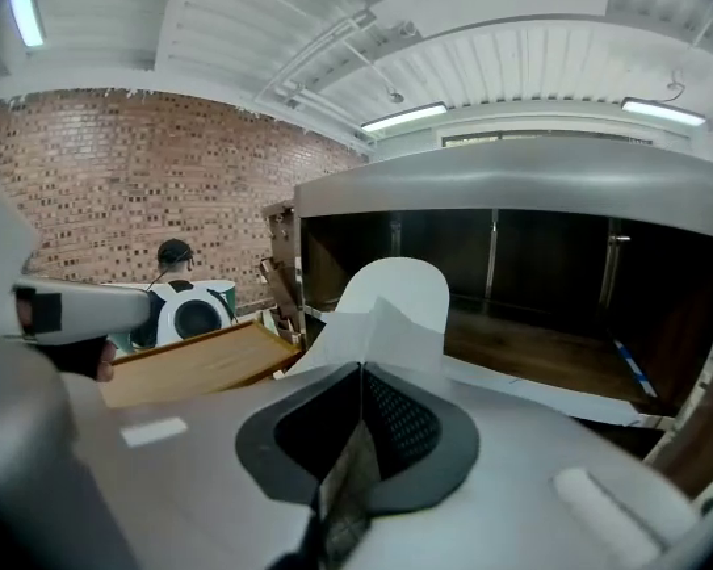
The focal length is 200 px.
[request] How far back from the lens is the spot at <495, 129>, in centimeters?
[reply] Roughly 213.5 cm.
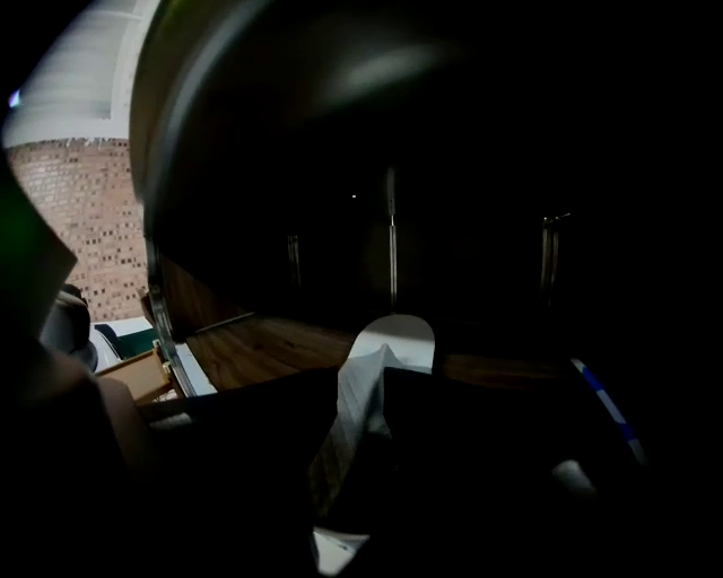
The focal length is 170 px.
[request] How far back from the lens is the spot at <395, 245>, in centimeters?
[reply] Roughly 41.3 cm.
